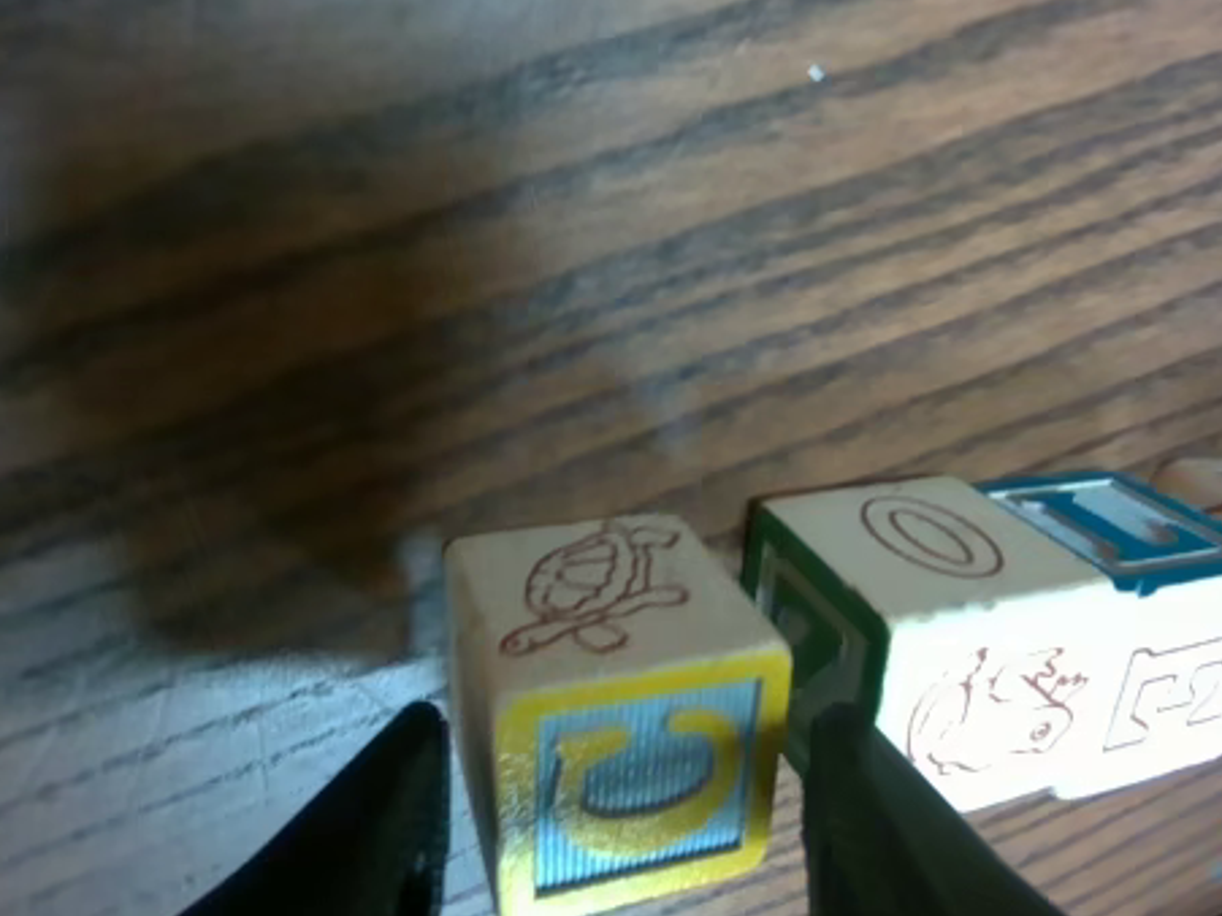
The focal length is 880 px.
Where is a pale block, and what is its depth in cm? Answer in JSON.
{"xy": [1201, 578], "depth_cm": 10.1}
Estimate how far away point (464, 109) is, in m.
0.09
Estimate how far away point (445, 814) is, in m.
0.09
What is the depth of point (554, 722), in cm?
8.0
